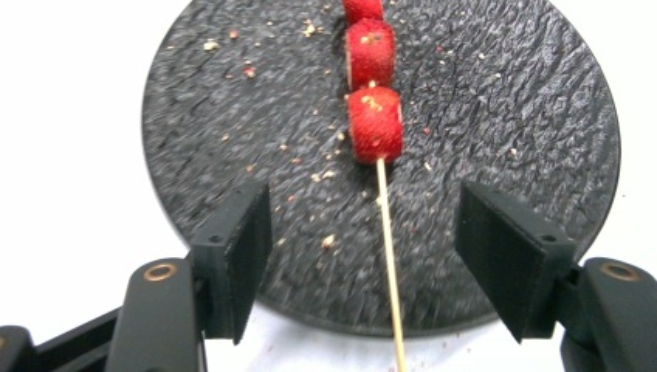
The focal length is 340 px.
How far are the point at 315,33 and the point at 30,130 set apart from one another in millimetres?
150

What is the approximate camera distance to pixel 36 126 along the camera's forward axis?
0.538 ft

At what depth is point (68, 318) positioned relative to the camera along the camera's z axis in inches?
5.17

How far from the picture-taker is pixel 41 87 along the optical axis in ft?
0.57

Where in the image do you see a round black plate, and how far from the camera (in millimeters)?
(502, 117), 158 millimeters

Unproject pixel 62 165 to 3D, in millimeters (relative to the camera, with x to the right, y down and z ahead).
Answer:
(-124, -10, 156)

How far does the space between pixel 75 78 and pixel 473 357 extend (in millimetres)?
231

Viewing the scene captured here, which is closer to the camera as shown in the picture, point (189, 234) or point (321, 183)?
point (189, 234)

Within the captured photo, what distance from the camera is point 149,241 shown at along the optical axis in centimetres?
14.4

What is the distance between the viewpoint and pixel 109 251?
142mm

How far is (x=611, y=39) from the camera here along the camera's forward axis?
0.19 metres

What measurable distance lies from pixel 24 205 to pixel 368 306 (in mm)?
157

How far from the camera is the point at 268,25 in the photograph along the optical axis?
0.17 meters

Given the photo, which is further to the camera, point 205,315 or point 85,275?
point 85,275

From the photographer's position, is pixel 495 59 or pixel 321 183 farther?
pixel 495 59

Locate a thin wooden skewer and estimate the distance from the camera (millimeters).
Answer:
(388, 233), 126 millimeters

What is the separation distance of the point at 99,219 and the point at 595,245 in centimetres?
21.9

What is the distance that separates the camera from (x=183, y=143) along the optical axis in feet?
0.46

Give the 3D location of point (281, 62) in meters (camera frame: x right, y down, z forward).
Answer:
(-0.023, -0.061, 0.167)
